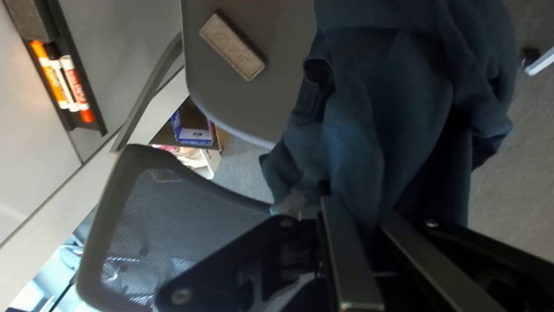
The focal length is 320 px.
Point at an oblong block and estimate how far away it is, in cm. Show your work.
Pixel: (232, 47)
Opposite edges: (222, 57), (245, 34)
Span in pixels = √((245 - 222)² + (57 - 34)²) = 33 px
True span ≈ 6.0 cm
Distance from the camera = focal length · true span / span in pixels = 320 · 6.0 / 33 = 58.2 cm
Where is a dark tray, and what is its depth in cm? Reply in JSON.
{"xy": [83, 77], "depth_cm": 52.5}
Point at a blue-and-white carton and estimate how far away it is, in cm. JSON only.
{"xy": [192, 130], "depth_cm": 150.2}
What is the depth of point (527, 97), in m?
1.233
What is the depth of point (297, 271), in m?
0.121
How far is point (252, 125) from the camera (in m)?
0.721
